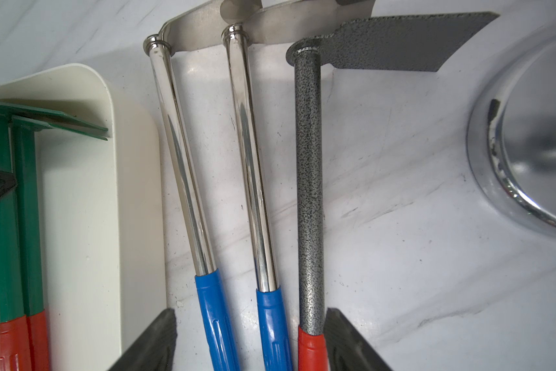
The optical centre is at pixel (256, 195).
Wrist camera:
1. Using camera axes x right, y up, z backward, what displacement in meters would take the gripper's fingertips to the blue grip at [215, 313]?
(-0.037, -0.058, -0.124)
2. I'm trying to figure out where the speckled grey hoe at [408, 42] is compared to the tips of the gripper fingers. Can you give me x, y, z in meters? The axes follow the camera: x right, y up, z backward.
(0.116, 0.156, -0.067)
